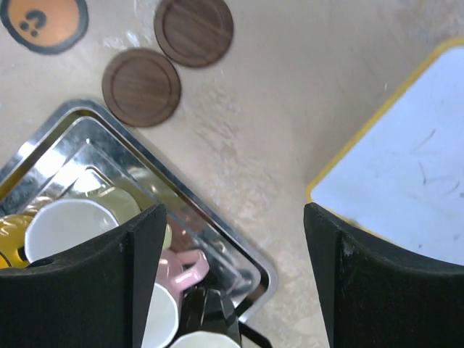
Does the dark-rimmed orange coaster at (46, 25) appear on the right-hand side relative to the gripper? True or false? False
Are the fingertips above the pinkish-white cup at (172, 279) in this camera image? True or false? True
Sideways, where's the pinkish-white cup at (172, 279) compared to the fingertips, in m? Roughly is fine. Left by 0.06 m
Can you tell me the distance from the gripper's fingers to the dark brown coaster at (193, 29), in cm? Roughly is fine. Approximately 26 cm
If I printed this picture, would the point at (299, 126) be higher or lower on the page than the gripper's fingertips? Higher
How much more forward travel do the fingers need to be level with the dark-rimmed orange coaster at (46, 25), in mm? Approximately 251 mm
